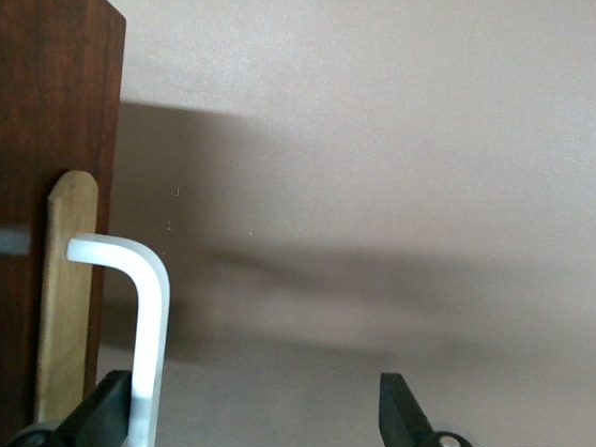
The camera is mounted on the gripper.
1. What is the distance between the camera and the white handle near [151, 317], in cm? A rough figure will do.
14 cm.
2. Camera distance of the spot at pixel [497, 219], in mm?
273 mm.
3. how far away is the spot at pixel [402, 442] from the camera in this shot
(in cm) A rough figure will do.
12 cm.
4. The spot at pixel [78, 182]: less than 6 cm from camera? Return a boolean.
False
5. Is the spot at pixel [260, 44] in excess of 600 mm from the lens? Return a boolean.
False
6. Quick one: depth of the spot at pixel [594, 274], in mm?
276 mm.
